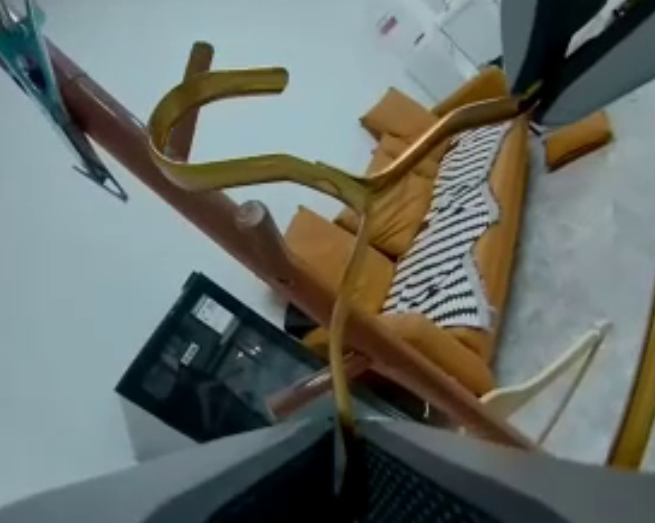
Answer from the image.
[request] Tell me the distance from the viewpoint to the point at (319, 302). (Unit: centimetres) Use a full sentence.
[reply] In this image, the depth of the point at (319, 302) is roughly 26.8 centimetres.
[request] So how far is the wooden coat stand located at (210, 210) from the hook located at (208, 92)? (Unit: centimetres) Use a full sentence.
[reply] The hook located at (208, 92) lies at a distance from the wooden coat stand located at (210, 210) of about 12.1 centimetres.
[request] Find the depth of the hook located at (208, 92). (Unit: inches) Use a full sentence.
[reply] From where the picture was taken, the hook located at (208, 92) is about 5.0 inches away.
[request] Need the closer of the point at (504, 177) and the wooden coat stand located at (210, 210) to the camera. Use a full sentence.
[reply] Of the point at (504, 177) and the wooden coat stand located at (210, 210), the camera is closer to the wooden coat stand located at (210, 210).
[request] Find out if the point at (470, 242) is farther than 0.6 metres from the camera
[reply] Yes
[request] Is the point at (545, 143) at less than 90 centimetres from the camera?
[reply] No
